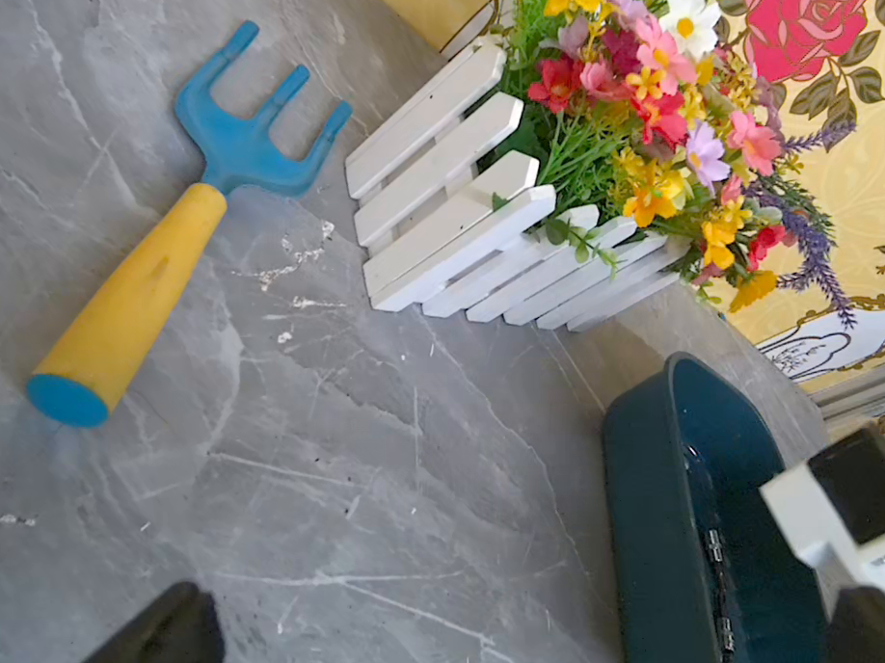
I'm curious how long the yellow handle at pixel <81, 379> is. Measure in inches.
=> 3.9 inches
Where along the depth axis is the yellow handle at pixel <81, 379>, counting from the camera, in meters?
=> 0.199 meters
